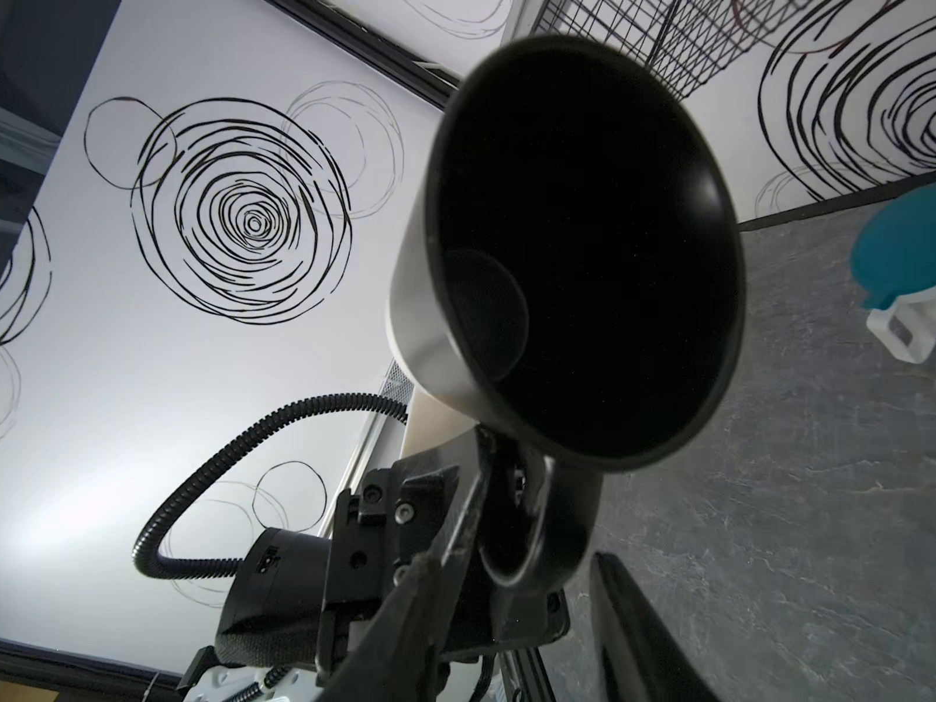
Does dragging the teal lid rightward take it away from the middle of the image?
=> yes
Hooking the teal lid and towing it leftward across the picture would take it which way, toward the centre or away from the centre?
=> toward the centre
